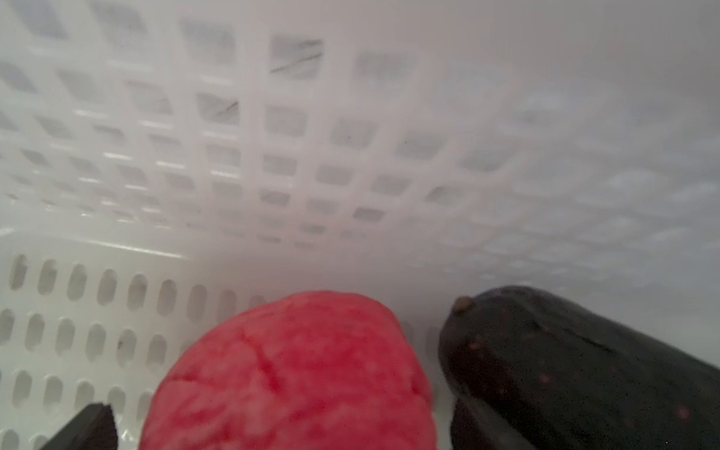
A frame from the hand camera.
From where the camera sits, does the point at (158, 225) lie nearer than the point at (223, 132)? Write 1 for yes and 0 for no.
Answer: 0
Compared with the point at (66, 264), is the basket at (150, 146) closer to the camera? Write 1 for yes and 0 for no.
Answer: 1
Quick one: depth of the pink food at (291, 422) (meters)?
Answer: 0.063 meters
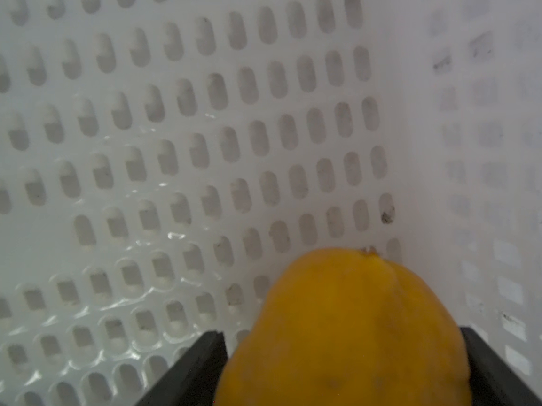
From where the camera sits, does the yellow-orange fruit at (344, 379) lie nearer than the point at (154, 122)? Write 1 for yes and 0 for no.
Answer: 1
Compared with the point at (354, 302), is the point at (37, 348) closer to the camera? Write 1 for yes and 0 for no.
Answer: 0
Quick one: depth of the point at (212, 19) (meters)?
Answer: 0.100 meters
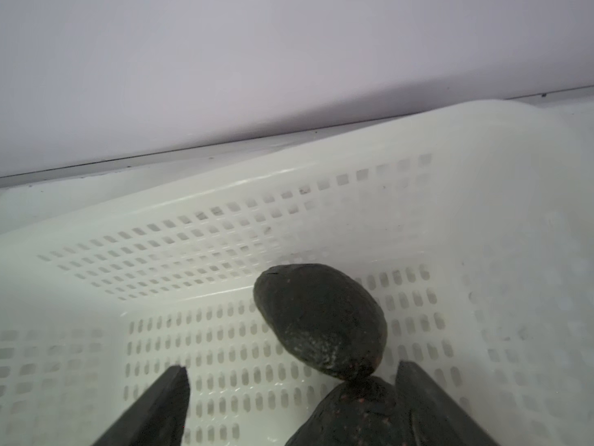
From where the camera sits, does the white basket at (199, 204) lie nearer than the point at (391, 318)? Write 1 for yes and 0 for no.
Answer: 1
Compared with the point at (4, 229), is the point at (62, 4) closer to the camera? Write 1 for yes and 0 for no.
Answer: 1
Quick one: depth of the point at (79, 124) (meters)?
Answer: 0.284 meters
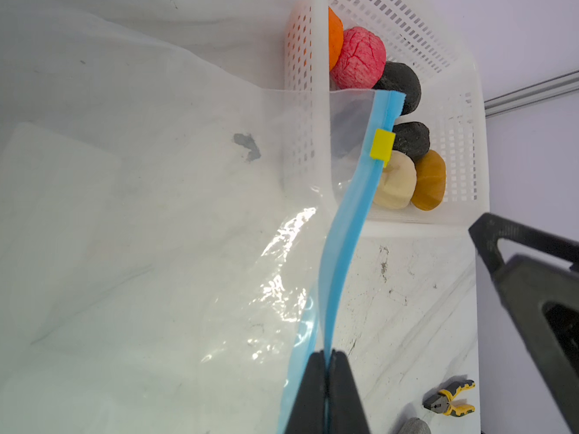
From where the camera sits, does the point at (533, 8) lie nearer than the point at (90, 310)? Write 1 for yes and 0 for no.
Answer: 0
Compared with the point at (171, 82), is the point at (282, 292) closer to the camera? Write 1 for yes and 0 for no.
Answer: 0
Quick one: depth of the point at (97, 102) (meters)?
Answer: 0.229 meters
